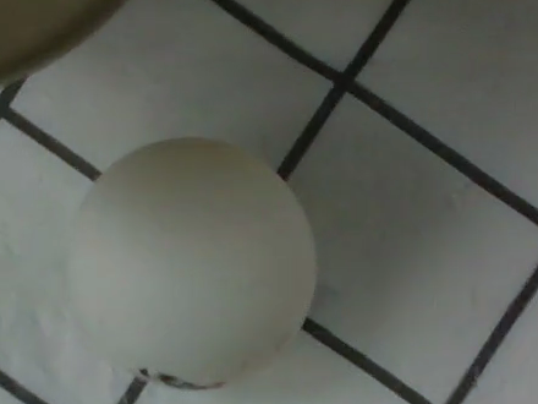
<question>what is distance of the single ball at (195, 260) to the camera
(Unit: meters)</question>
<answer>0.164 meters.</answer>
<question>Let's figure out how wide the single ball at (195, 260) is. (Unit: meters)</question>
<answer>0.040 meters.</answer>
